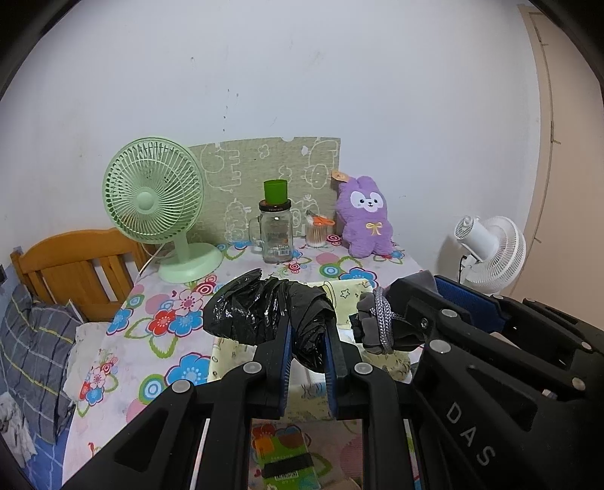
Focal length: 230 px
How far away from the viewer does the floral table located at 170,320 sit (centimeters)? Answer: about 37.7 cm
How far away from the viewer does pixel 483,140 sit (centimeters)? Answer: about 59.5 cm
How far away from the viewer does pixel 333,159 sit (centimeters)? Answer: about 58.5 cm
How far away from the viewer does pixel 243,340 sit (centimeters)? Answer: about 13.1 cm
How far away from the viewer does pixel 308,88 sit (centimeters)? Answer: about 47.2 cm
